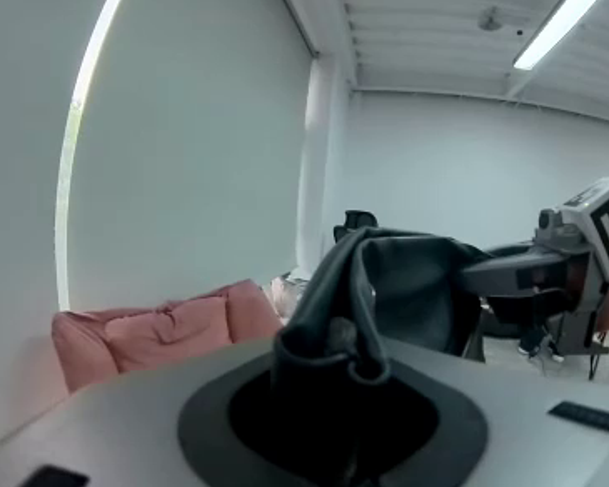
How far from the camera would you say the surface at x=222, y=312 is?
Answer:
79 centimetres
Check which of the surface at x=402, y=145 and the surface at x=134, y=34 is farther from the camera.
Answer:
The surface at x=402, y=145
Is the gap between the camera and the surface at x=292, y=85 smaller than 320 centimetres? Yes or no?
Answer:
Yes
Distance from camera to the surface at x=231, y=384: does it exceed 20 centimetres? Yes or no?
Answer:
No
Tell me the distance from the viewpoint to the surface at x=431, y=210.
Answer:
271 centimetres
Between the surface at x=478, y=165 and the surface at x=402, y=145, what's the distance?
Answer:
95 centimetres
